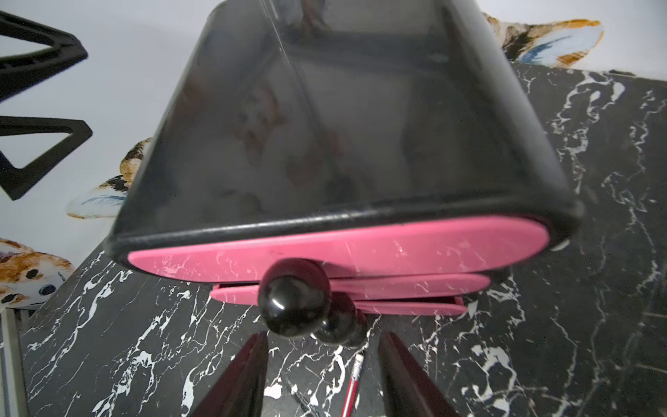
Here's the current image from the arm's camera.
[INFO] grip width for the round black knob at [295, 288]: 2.9 cm
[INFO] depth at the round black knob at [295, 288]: 8.8 cm
